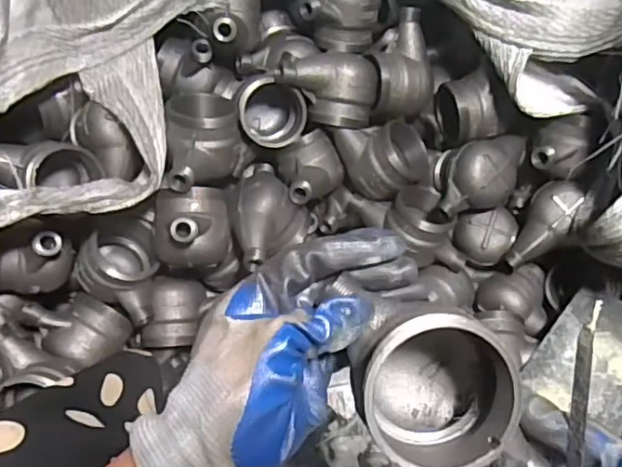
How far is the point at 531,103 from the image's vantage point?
64.6cm

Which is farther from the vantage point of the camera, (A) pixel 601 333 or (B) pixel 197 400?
(A) pixel 601 333

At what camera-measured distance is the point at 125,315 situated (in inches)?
27.80

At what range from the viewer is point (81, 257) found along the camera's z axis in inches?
26.86

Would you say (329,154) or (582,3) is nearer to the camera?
(582,3)

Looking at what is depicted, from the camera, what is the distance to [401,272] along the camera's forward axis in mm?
330

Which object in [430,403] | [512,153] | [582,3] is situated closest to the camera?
[430,403]

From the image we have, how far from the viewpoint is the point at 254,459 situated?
0.284 metres

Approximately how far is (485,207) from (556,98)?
0.149m

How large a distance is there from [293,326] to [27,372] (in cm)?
45.6

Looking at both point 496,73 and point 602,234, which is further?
point 496,73

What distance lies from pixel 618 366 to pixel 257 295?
51.1 cm

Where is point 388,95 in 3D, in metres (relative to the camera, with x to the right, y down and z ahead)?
(0.094, -0.162, 0.714)

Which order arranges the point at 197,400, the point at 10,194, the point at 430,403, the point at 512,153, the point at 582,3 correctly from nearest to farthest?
the point at 197,400 → the point at 430,403 → the point at 10,194 → the point at 582,3 → the point at 512,153

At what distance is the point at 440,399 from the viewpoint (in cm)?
35.4

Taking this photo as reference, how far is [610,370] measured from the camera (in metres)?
0.637

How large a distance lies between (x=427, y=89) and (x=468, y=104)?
0.187 feet

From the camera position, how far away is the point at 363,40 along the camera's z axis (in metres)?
0.777

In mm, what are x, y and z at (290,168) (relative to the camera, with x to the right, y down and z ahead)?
(-22, -77, 733)

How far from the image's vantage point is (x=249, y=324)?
0.284 metres

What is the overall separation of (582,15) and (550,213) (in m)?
0.216

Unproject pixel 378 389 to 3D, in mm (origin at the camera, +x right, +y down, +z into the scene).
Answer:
(41, 93, 352)

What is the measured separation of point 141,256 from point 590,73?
598mm
